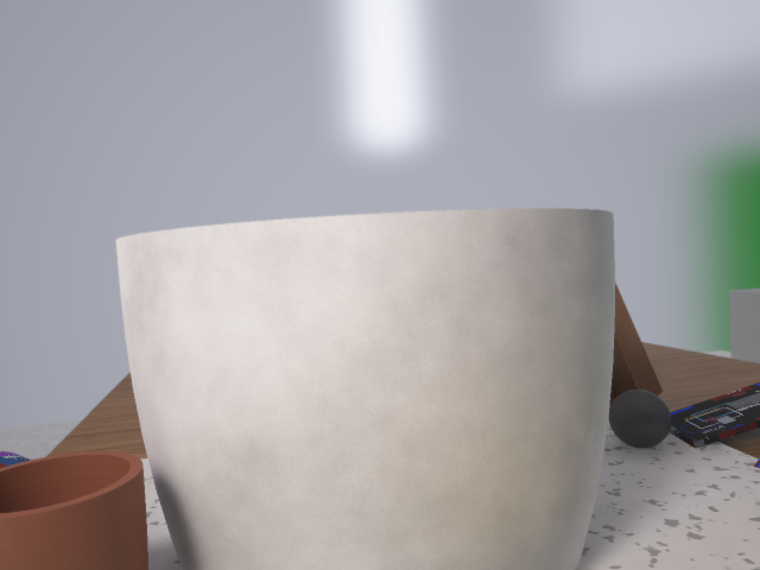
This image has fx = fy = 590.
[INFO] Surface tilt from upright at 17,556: 0 degrees
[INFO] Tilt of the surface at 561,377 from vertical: 4 degrees
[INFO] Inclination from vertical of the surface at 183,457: 6 degrees
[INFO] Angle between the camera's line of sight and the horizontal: 3 degrees
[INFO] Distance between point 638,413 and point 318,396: 11.9 inches
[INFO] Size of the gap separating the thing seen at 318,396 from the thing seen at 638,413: 3.2 inches
